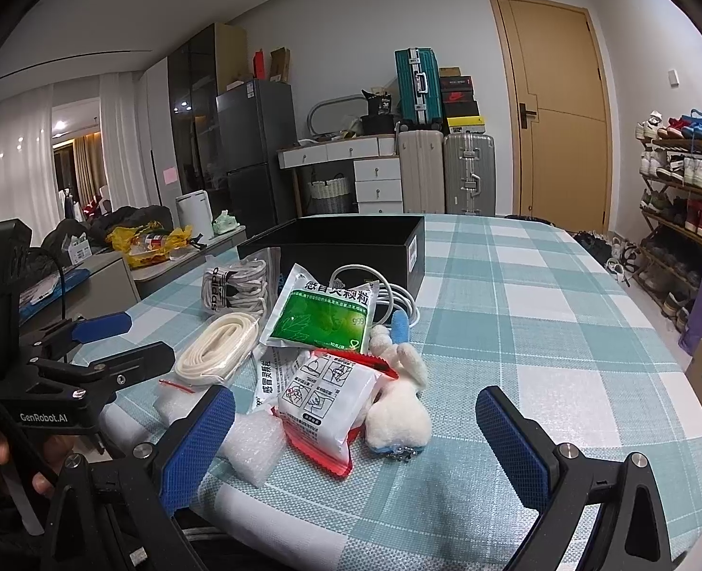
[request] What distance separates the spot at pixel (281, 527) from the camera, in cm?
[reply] 10.0 cm
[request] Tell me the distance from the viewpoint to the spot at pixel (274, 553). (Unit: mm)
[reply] 92 mm
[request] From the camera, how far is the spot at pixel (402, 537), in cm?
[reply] 9.3 cm
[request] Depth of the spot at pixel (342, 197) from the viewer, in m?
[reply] 2.219 m
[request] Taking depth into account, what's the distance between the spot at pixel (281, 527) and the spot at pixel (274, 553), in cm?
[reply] 1.6 cm
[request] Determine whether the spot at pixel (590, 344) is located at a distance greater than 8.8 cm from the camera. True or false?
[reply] true
